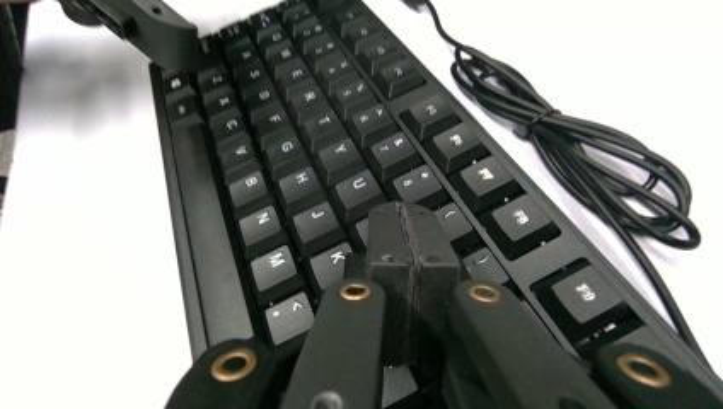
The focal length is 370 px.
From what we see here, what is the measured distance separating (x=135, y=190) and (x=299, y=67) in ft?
0.336

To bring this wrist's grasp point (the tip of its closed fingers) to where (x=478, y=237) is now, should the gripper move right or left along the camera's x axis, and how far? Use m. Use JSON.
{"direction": "right", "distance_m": 0.029}

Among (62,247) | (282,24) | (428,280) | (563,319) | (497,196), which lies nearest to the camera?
(428,280)

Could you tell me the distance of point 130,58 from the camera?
254mm

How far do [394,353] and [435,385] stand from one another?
14 millimetres

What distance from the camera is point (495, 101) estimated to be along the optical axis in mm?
163

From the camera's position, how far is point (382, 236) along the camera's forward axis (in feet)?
0.276

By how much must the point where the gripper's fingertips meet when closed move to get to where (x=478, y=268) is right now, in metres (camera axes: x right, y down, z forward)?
(0.026, 0.013, -0.001)

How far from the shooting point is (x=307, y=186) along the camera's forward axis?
14.2 cm

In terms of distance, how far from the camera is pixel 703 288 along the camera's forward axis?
0.384ft

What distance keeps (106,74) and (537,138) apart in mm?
270

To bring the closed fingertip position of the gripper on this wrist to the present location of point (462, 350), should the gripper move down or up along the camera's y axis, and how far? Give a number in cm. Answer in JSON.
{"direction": "down", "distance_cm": 1.9}

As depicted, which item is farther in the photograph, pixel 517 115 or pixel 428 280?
pixel 517 115

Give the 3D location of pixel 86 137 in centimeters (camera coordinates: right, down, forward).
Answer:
(-16.1, -3.9, 21.5)

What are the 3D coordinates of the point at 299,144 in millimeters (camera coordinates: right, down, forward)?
(-26, -25, 155)

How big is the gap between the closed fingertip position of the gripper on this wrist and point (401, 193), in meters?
0.023

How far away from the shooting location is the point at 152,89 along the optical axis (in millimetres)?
205

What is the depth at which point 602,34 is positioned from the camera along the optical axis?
18.7 centimetres

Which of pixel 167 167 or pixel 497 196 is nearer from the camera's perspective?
pixel 497 196

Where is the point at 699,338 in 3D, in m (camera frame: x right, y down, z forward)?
(0.101, 0.040, 0.110)

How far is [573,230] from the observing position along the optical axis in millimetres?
115

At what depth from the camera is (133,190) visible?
185mm

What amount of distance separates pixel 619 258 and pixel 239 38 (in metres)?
0.210

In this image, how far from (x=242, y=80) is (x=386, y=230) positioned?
0.453ft

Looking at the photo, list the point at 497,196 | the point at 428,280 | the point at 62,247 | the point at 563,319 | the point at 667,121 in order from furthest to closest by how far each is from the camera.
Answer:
the point at 62,247 → the point at 667,121 → the point at 497,196 → the point at 563,319 → the point at 428,280

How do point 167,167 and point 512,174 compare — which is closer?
point 512,174

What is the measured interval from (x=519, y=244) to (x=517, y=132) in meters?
0.068
